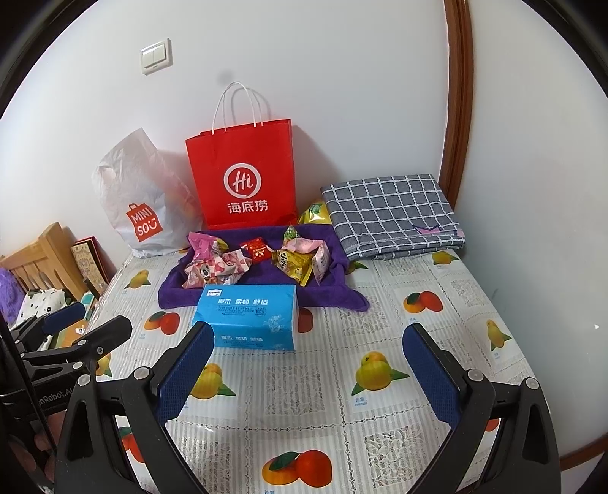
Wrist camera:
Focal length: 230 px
The spot at (203, 94) — depth? A rough figure will do. Say it as you would aloud.
Answer: forty-two centimetres
Based on this photo, what's the distance between the spot at (378, 85) and the spot at (344, 433)? A rough figure will do. Say it as you would aloud.
Answer: seventy centimetres
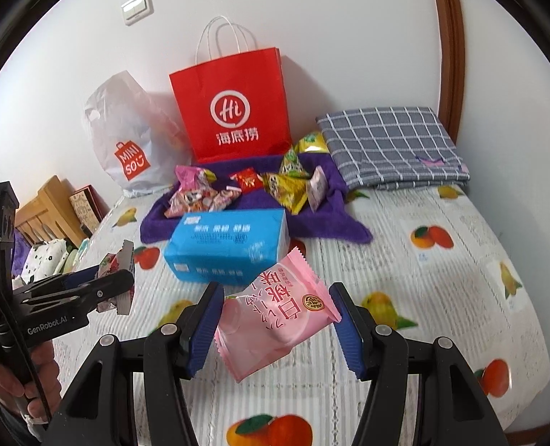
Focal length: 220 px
The spot at (364, 108) — depth? A rough figure will do. Say it as you would aloud.
Answer: forty-six centimetres
Based on this photo, what's the distance between the spot at (364, 108) and the spot at (164, 275)? A rough figure will do. Say it as you would aloud.
Answer: fifty-six centimetres
